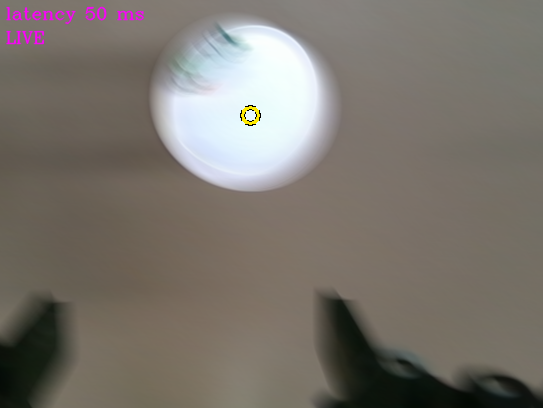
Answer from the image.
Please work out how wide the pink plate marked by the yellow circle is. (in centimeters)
18.5 cm
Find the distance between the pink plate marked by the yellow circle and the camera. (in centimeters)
49.7 cm
